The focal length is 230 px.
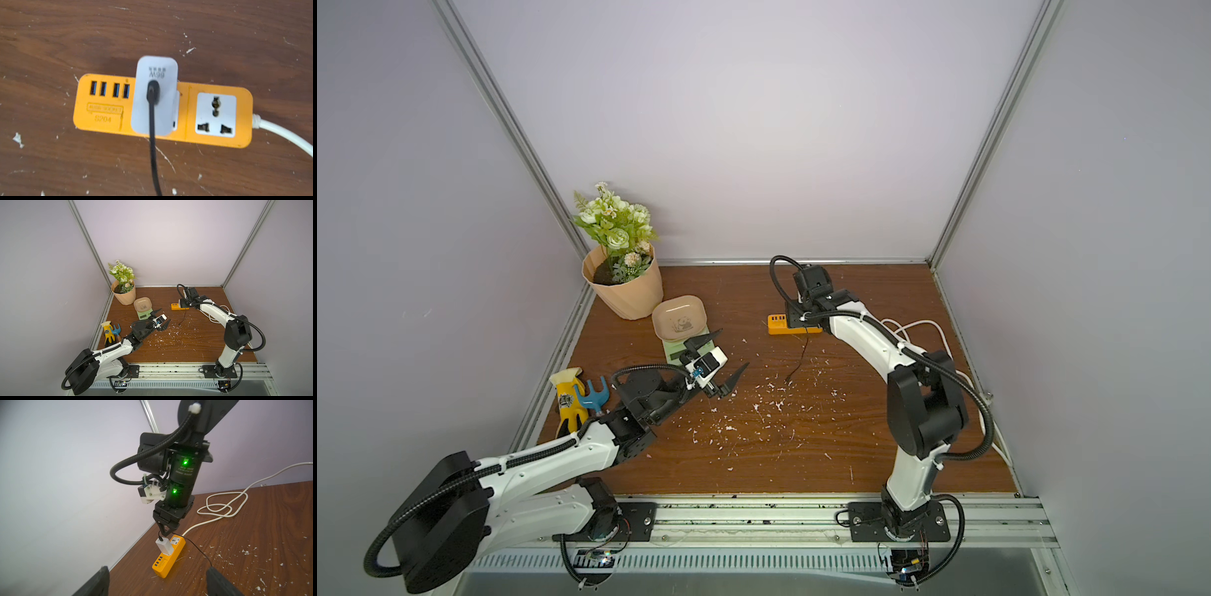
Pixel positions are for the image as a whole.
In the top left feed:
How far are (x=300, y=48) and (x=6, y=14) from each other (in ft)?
1.091

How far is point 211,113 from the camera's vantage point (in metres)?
0.202

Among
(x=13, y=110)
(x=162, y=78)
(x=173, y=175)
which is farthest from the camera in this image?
(x=13, y=110)

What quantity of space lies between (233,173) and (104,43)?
0.600 feet

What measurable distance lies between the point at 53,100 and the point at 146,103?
0.139 meters

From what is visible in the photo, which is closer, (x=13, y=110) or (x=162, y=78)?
(x=162, y=78)

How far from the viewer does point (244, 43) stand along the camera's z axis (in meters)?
0.242

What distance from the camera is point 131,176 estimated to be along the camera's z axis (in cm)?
22.8

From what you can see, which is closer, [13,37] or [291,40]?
[291,40]

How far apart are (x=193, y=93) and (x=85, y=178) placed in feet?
0.438

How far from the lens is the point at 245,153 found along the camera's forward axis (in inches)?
8.81

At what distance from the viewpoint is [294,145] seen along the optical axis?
222 mm

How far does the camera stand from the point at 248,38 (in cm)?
24.3

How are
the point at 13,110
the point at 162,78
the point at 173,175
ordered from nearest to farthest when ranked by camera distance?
the point at 162,78 → the point at 173,175 → the point at 13,110

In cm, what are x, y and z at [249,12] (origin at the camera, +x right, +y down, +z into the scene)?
(9.9, -8.5, 24.7)

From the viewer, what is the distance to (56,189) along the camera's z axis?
0.230 meters

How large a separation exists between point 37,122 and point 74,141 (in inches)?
1.84

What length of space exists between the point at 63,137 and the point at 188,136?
13.2 cm

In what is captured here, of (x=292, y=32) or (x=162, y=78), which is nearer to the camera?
(x=162, y=78)

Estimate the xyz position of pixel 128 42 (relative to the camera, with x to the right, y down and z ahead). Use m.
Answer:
(-0.030, -0.058, 0.251)

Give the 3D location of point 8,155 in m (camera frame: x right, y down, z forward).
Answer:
(-0.158, 0.057, 0.239)

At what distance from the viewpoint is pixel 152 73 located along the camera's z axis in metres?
0.159

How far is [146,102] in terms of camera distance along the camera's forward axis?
0.156m
